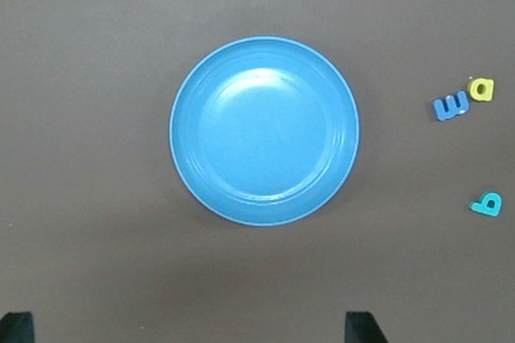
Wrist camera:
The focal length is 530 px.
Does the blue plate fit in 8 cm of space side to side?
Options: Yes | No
No
